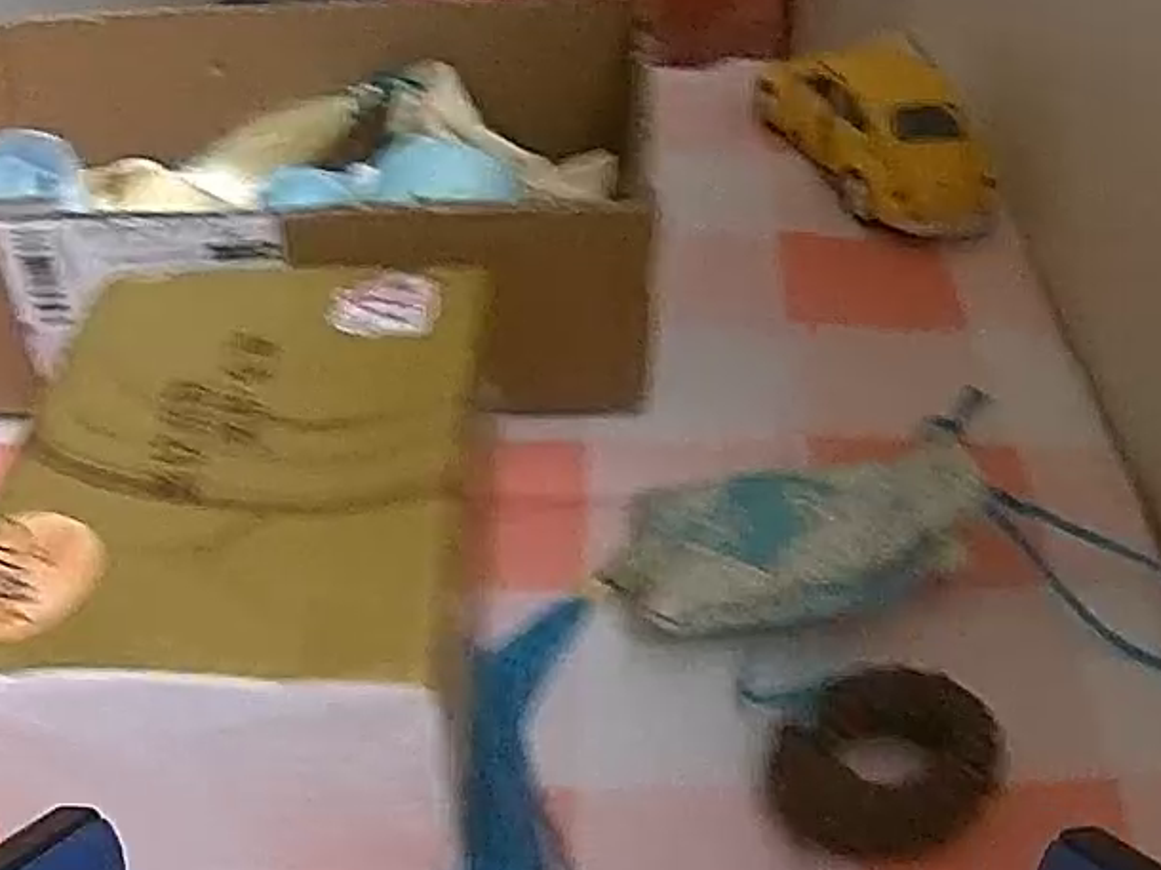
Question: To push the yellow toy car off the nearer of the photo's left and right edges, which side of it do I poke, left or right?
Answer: left

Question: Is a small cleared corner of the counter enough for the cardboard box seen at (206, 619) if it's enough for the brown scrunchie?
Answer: no

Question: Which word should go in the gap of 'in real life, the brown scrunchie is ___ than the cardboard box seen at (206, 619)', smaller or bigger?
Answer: smaller

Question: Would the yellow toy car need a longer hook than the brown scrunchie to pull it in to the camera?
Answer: yes

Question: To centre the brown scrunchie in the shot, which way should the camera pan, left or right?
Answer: right

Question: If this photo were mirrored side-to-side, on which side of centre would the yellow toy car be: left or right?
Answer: left

